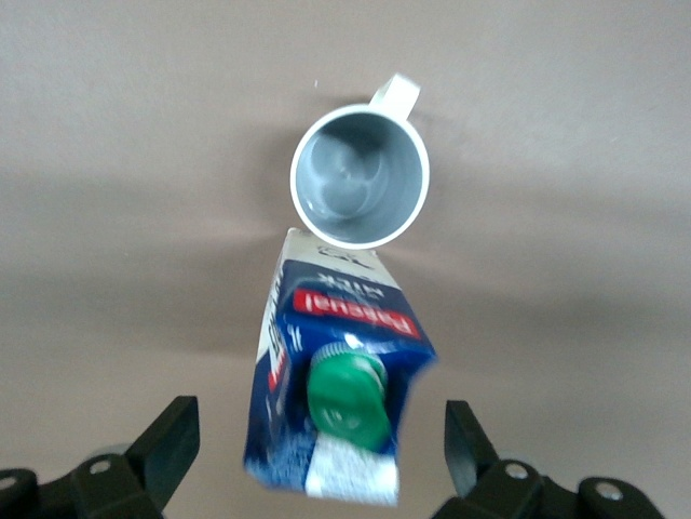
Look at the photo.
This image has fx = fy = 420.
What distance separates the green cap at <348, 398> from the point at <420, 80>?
A string stretched from the green cap at <348, 398> to the point at <420, 80> would measure 26.5cm.
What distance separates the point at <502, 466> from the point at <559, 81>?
A string stretched from the point at <502, 466> to the point at <559, 81> would measure 33.0cm.
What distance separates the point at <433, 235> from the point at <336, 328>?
A string stretched from the point at <433, 235> to the point at <336, 328> would measure 21.6cm.
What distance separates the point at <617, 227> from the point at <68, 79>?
A string stretched from the point at <617, 227> to the point at <68, 79> would measure 46.0cm.
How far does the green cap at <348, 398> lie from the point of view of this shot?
The z-distance from the camera to the green cap at <348, 398> is 15.0cm.
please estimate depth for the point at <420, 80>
From the viewpoint of this photo, the point at <420, 80> is 32.5cm away.
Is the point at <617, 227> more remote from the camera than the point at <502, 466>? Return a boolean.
true
